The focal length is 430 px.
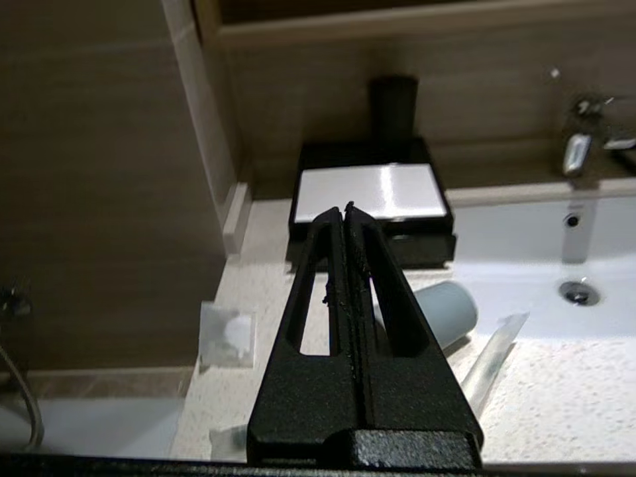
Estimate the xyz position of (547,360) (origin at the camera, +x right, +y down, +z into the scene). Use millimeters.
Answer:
(237, 127, 447)

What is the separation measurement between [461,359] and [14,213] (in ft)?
2.02

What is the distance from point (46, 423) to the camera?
696 millimetres

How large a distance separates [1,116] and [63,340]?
0.42m

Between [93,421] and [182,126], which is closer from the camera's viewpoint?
[182,126]

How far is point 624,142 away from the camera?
2.356ft

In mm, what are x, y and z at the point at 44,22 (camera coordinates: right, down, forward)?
(-288, -228, 448)

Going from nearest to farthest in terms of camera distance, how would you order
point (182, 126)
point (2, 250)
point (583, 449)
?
point (583, 449)
point (182, 126)
point (2, 250)

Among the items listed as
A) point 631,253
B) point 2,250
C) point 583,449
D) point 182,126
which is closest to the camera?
point 583,449

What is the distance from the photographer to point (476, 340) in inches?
18.74

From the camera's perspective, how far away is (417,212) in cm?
56.7

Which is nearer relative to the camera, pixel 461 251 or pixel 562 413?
pixel 562 413

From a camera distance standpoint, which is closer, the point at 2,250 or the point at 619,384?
the point at 619,384

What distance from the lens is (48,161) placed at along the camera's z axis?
544 mm

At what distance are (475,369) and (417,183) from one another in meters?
0.29

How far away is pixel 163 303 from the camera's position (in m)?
0.69

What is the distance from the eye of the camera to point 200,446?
15.88 inches

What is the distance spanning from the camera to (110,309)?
0.70m

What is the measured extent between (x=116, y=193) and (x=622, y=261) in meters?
0.81

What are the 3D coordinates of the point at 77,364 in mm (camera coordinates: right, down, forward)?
(-452, 238, 793)

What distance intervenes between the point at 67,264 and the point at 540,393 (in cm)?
65.1

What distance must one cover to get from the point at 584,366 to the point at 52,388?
2.774 feet

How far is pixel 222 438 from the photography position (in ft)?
1.31
